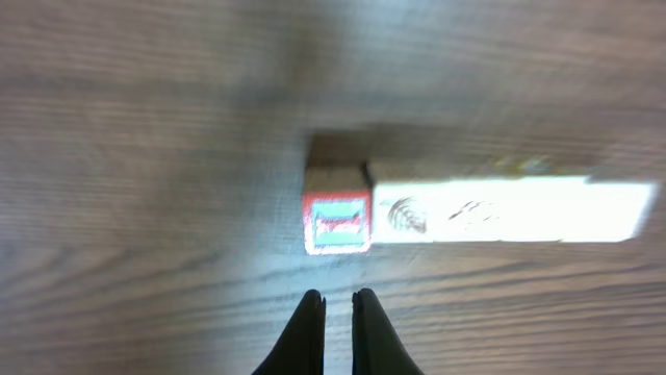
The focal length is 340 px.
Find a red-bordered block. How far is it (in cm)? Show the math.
Position in the image: (336, 211)
Edges: (304, 223), (370, 222)
Size in pixels = √((370 − 304)² + (223 − 222)²) = 66 px
Physical size ≈ 2.8 cm
Distance = focal length × physical size / size in pixels = 340 × 2.8 / 66 = 14.4 cm
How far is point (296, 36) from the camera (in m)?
0.146
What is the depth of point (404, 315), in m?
0.209
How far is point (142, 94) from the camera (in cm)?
15.3
